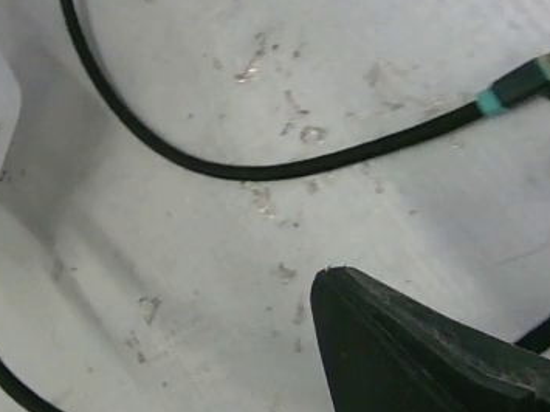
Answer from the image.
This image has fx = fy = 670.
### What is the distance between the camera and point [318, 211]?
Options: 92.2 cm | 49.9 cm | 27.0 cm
27.0 cm

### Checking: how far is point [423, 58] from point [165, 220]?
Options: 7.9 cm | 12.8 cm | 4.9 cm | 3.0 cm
12.8 cm

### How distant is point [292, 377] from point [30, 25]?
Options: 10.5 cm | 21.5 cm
21.5 cm

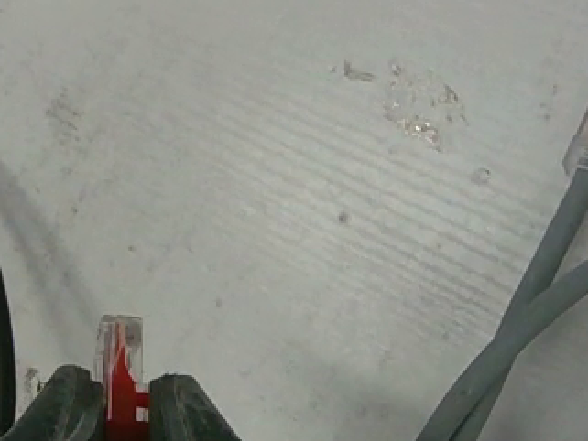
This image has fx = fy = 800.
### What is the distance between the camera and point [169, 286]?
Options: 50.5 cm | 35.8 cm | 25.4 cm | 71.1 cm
25.4 cm

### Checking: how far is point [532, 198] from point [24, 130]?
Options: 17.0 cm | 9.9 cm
17.0 cm

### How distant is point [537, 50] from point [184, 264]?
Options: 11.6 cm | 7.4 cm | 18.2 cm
11.6 cm

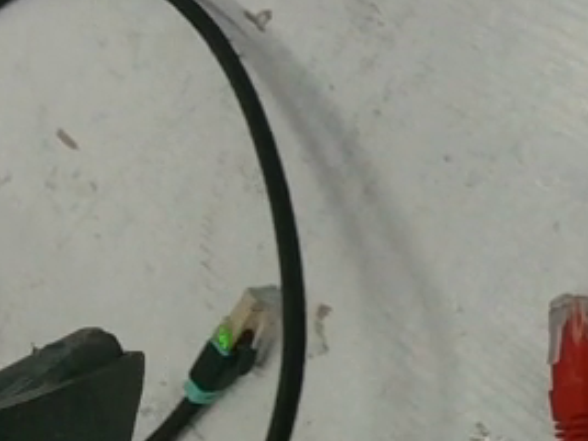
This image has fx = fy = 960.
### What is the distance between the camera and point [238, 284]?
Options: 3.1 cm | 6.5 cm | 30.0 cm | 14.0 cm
30.0 cm

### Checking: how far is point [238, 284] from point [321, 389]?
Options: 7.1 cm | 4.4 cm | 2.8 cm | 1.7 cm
4.4 cm

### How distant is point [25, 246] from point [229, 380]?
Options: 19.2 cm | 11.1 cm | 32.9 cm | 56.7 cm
11.1 cm

